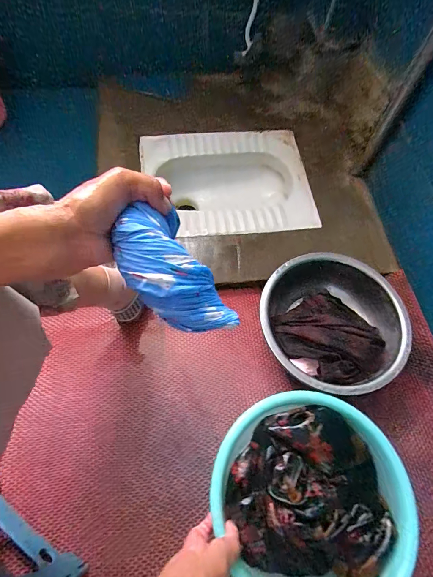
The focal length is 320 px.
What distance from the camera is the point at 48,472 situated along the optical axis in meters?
0.628

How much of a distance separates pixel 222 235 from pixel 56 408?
22.19 inches

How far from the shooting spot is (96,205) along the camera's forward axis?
0.265 m

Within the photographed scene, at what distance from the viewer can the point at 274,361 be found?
74.3cm

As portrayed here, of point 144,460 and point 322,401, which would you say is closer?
point 322,401

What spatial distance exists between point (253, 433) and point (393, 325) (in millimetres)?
404

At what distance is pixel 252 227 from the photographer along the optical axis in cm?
85.3

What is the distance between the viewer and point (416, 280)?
32.06 inches

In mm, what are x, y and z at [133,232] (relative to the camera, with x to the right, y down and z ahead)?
(-72, -49, 274)

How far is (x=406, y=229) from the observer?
2.762 ft

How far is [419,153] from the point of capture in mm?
784

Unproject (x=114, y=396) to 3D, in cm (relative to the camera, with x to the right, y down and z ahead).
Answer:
(-22.9, 24.1, 71.2)

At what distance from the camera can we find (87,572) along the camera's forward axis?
0.552 m

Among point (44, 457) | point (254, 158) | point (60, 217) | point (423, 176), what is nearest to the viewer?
point (60, 217)

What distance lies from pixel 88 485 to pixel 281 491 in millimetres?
380

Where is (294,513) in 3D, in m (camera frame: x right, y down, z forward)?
(0.124, 0.358, 0.506)

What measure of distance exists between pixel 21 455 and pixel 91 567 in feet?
0.795

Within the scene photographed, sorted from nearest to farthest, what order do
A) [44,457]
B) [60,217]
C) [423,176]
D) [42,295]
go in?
[60,217], [42,295], [44,457], [423,176]

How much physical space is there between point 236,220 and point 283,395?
470 millimetres

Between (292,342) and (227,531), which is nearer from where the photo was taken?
(227,531)

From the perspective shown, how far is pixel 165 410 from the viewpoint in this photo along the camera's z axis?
700 millimetres

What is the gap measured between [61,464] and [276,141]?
0.989 meters

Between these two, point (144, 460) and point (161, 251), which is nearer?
point (161, 251)
